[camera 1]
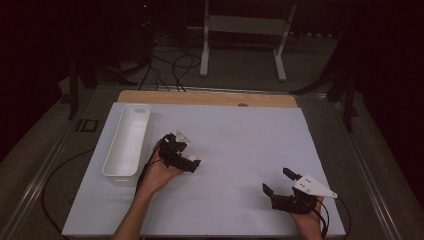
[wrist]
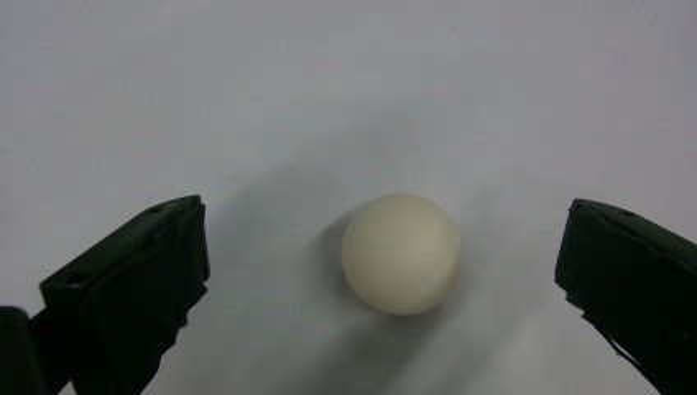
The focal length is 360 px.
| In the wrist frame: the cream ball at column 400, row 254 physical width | 1.5 inches. |
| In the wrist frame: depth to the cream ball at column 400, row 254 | 4.2 inches. |
